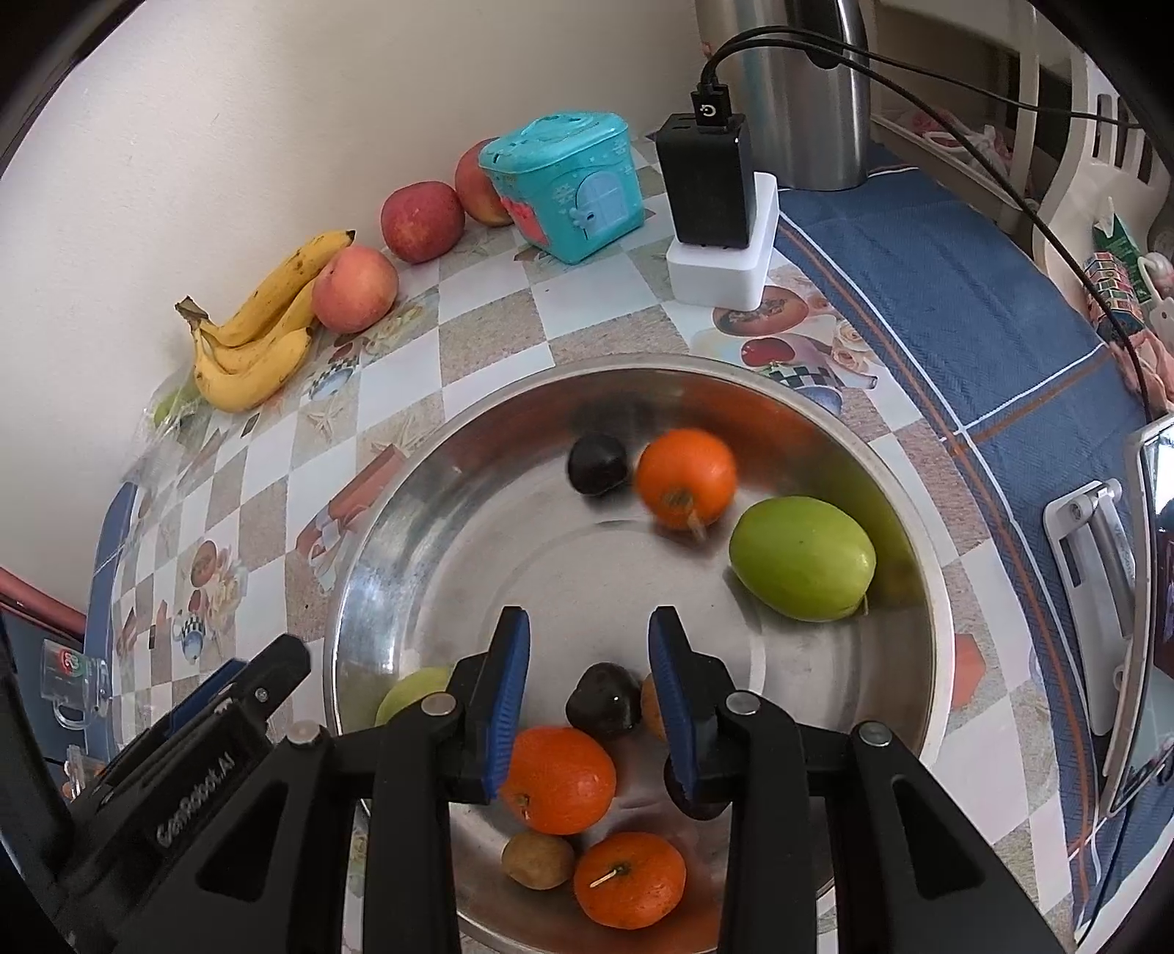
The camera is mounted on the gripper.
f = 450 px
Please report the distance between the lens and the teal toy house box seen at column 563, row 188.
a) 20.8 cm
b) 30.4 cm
a
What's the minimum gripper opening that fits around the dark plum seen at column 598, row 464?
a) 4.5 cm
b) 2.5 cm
b
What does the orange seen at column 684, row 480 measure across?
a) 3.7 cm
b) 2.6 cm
a
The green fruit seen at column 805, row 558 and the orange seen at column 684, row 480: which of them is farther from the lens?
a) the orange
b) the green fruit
a
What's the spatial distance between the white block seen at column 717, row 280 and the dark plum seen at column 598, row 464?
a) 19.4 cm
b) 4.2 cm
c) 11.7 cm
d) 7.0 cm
c
